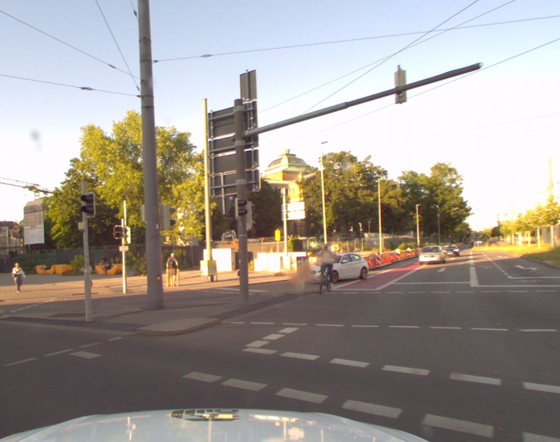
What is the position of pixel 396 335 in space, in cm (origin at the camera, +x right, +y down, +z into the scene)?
(194, 197, 758)

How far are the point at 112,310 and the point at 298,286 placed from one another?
951 cm

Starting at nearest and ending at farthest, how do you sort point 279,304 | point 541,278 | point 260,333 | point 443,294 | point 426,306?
1. point 260,333
2. point 426,306
3. point 279,304
4. point 443,294
5. point 541,278

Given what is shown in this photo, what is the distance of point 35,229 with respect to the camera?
53.9 meters

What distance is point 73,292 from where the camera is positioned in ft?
67.3

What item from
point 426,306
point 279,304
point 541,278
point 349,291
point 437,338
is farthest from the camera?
point 541,278

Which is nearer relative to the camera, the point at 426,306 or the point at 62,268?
the point at 426,306

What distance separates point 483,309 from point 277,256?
22559mm

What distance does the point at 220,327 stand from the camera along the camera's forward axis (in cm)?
834

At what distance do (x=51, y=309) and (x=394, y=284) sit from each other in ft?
43.5

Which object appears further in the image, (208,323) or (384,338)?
(208,323)

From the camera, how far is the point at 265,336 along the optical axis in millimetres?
7370

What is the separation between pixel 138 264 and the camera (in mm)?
38175

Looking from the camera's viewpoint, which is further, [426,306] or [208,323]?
[426,306]

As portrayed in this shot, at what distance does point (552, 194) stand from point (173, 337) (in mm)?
47629

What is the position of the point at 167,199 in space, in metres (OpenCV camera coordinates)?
(-17.84, -3.45, 63.13)

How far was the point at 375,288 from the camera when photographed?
54.4ft

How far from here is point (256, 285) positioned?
21.1 metres

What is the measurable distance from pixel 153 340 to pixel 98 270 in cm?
3108

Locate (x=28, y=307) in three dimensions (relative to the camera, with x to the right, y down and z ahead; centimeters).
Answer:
(-928, 312, 1365)

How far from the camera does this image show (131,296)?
17.3 m

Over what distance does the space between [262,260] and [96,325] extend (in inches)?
959

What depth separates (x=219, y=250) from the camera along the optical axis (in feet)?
114
